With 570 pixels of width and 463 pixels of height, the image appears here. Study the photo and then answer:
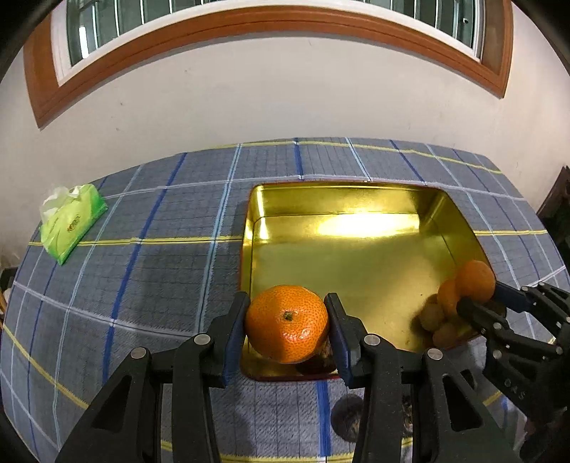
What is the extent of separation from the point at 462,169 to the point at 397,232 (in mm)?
322

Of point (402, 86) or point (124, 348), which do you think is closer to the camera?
point (124, 348)

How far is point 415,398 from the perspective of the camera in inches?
2.17

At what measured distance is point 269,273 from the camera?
20.6 centimetres

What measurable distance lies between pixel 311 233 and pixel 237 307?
0.152 meters

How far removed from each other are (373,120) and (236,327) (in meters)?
0.575

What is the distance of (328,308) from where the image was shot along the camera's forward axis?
4.06 inches

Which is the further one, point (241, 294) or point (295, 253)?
point (295, 253)

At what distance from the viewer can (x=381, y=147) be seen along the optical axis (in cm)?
37.4

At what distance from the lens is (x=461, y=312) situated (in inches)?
5.02

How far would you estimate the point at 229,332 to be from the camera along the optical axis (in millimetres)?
81

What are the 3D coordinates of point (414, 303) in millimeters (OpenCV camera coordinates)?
(125, 61, 180)

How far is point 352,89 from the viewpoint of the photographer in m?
0.410

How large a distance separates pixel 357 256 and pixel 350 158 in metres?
0.201

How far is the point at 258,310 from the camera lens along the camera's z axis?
0.096 metres

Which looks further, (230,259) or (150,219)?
(150,219)

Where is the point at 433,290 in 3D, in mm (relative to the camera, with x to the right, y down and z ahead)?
(154, 52, 187)

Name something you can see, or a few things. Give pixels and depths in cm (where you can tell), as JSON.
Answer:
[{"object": "green tissue pack", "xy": [71, 223]}, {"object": "orange mandarin", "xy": [287, 322], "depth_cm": 9.0}, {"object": "gold tin", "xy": [249, 228]}]
